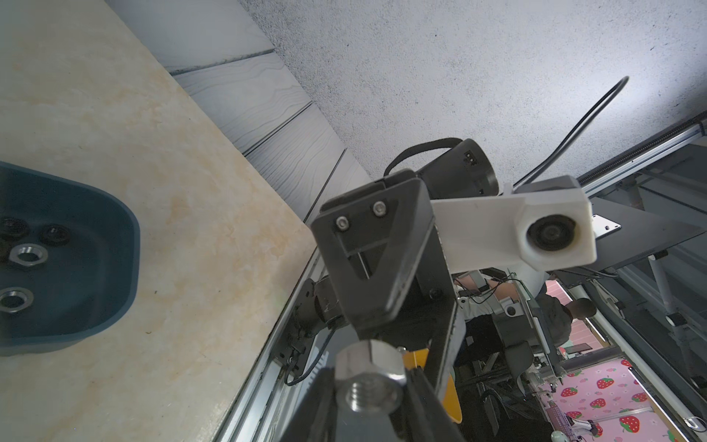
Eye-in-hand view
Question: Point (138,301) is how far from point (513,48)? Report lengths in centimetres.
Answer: 80.8

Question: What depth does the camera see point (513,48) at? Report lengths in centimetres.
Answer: 54.8

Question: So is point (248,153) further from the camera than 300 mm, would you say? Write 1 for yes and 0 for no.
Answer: 1

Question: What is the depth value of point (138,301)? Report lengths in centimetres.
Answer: 31.2

